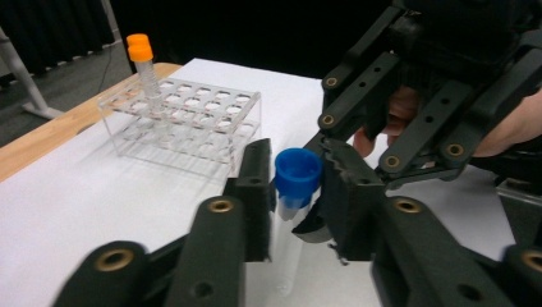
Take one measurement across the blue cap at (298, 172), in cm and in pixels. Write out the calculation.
Real size ≈ 1.7 cm
Edges: (298, 149), (298, 198)
Size in the image = 198 - 149 = 49 px
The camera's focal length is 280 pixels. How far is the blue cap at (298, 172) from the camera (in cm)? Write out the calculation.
Depth = focal length · real size / size in the image = 280 · 1.7 / 49 = 9.7 cm
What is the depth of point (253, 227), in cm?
7.6
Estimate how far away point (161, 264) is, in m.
0.062
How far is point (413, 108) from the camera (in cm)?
15.6
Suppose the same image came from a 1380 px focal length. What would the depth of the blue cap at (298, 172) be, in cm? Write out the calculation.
Depth = focal length · real size / size in the image = 1380 · 1.7 / 49 = 47.9 cm
